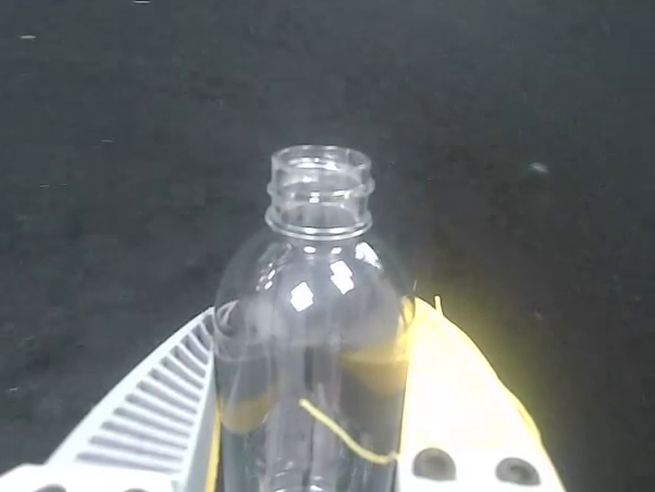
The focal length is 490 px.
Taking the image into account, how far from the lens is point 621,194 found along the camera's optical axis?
27.8 cm

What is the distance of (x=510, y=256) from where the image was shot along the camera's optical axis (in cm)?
24.4

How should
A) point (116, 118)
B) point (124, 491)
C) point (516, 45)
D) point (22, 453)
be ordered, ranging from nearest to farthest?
point (124, 491) < point (22, 453) < point (116, 118) < point (516, 45)

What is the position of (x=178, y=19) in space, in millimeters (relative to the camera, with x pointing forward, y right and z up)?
(253, -76, 117)

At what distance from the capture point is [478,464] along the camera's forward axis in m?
0.08

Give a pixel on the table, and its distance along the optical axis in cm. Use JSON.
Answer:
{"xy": [88, 96], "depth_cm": 22.3}

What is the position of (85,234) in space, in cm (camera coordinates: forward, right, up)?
(19.6, -9.7, 0.5)

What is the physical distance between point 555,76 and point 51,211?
283 millimetres

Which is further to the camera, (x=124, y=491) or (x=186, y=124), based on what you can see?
(x=186, y=124)

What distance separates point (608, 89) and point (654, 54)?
0.200 ft

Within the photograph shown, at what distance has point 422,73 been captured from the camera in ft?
0.91

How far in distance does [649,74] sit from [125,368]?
0.35 meters

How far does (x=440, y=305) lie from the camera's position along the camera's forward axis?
0.728 feet

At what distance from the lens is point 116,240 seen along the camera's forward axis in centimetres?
19.9

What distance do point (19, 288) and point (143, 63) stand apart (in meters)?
0.12

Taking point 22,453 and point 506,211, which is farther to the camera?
point 506,211

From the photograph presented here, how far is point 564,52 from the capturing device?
313 millimetres

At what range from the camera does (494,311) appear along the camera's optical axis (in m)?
0.23
